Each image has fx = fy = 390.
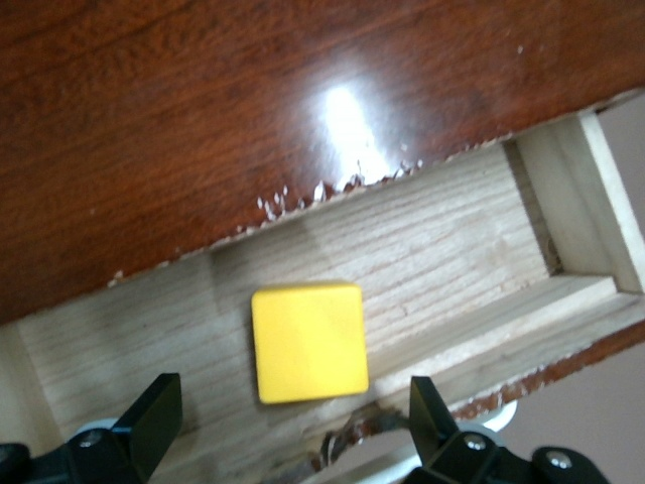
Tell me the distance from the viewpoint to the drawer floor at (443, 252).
roughly 23.2 cm

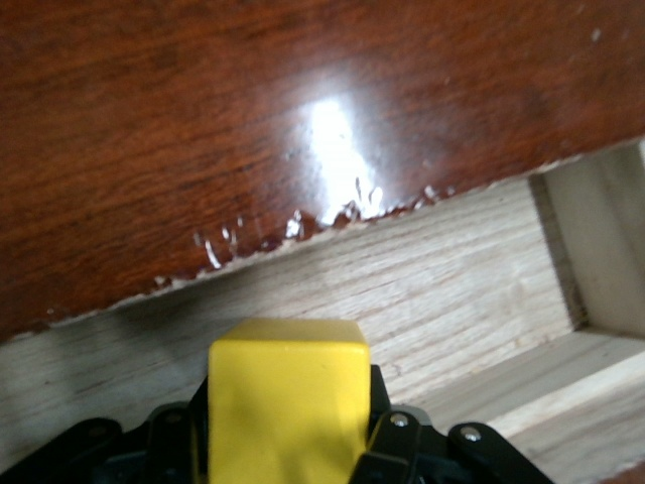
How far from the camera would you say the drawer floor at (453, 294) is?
roughly 18.5 cm

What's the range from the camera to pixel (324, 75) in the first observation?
roughly 14.1 cm

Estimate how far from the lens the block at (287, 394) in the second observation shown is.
roughly 11.6 cm

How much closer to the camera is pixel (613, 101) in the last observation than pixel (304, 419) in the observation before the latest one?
8.0 cm

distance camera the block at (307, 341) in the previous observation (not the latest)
roughly 17.6 cm

